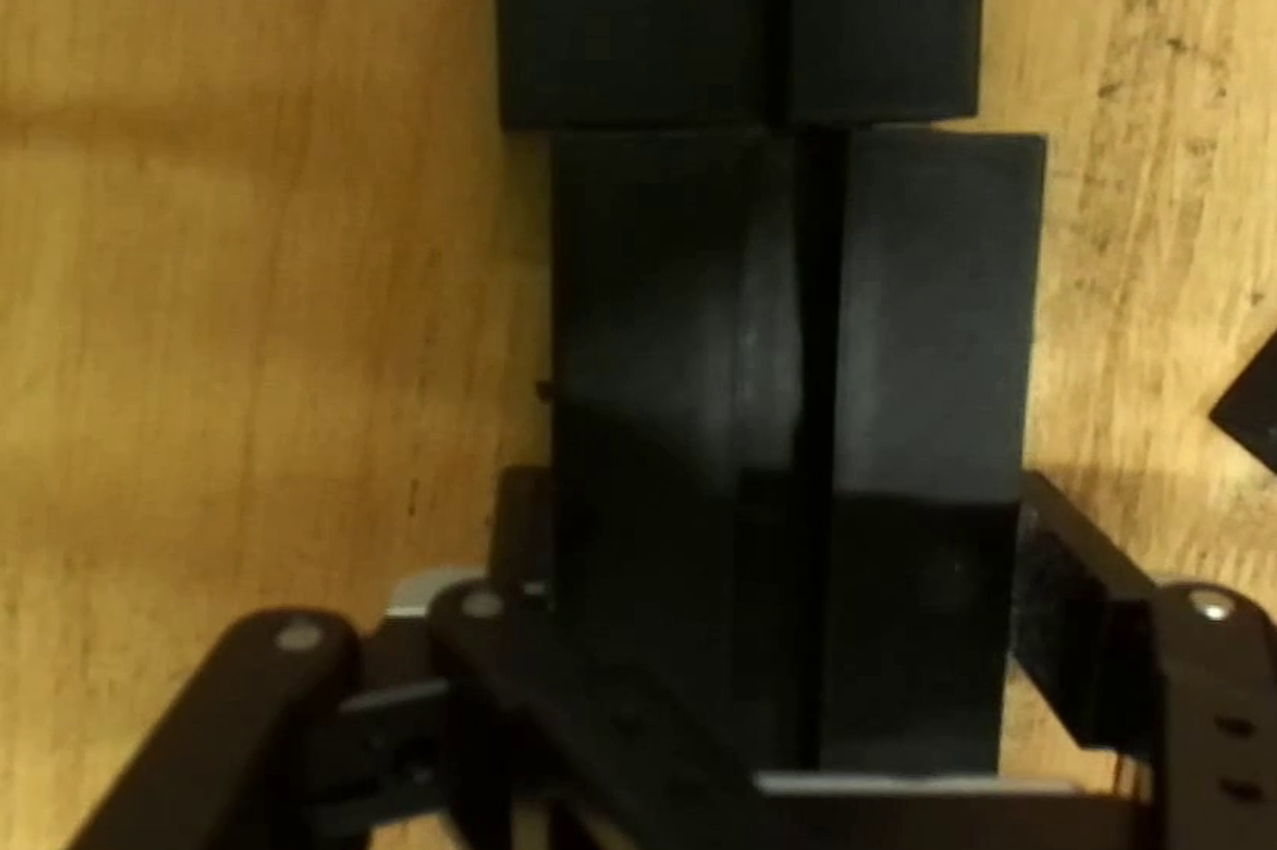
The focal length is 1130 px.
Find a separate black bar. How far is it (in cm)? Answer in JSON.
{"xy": [940, 242], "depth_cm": 13.9}
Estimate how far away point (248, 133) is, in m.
0.158
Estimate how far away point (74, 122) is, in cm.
15.6
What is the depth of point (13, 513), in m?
0.164
